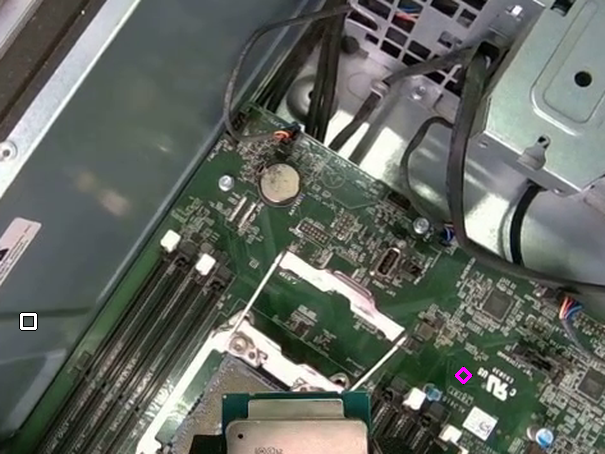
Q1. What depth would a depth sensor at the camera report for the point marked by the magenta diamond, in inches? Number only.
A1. 9.9

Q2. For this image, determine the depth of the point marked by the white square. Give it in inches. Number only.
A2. 7.3

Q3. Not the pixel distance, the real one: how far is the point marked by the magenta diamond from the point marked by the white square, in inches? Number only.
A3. 7.8

